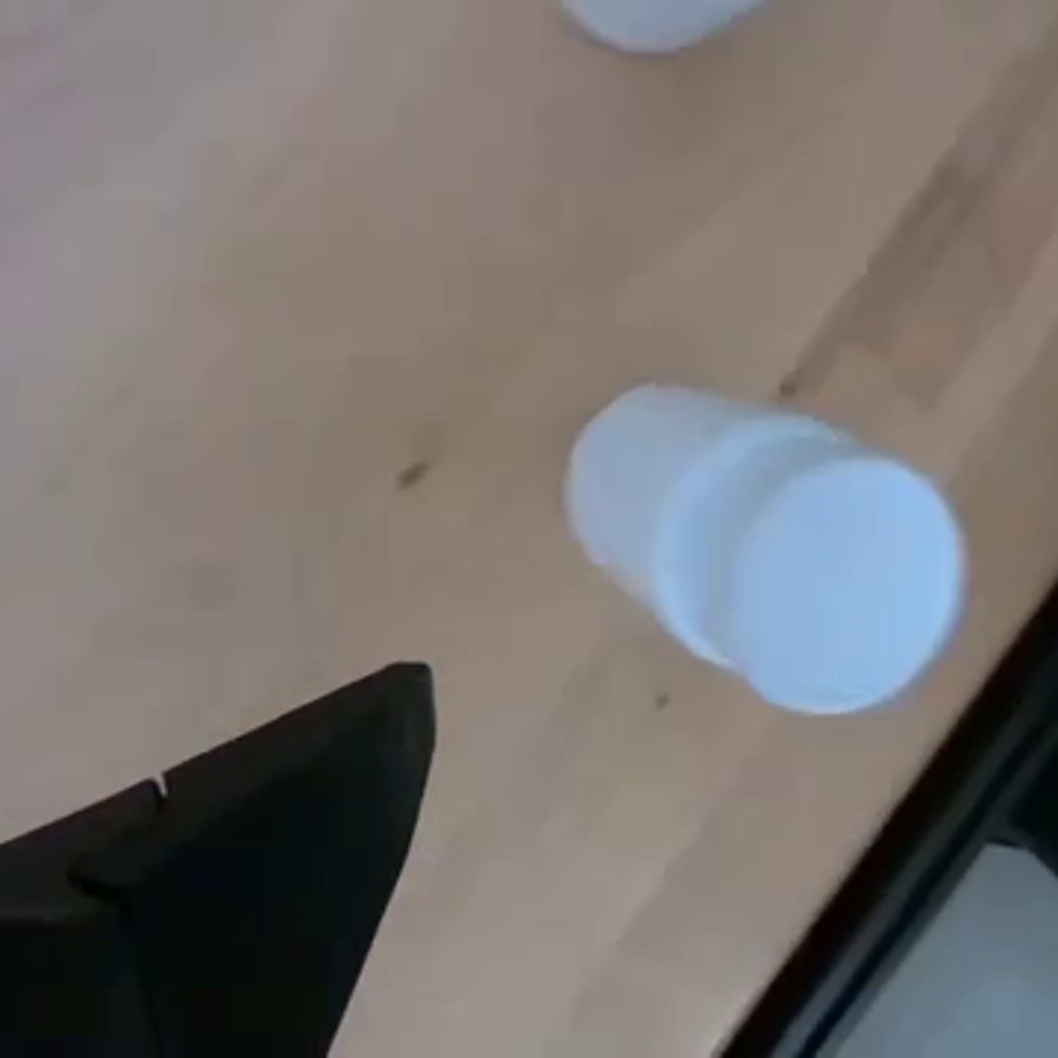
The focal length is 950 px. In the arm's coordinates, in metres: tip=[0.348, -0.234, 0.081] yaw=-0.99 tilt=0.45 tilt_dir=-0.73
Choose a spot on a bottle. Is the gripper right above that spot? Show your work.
Bottle: at (771, 551)
Going straight down, the gripper lands at: (539, 549)
Offset right in the picture ≈ 0.008 m
Offset up in the picture ≈ 0.015 m
Picture right, in the arm's axes = (cos(yaw), sin(yaw)) = (cos(-0.99), sin(-0.99)) = (0.549, -0.836)
Picture up, in the arm's axes = (-sin(yaw), cos(yaw)) = (0.836, 0.549)
Move = offset right × picture right + offset up × picture up = 0.008 × (0.549, -0.836) + 0.015 × (0.836, 0.549) = (0.017, 0.002) m
New position = tip + move = (0.348, -0.234) + (0.017, 0.002) = (0.365, -0.232) m
Distance to move = √(0.017² + 0.002²) = 0.017 m
Lined up (within 0.02 m)? 0.017 < 0.02, so yes
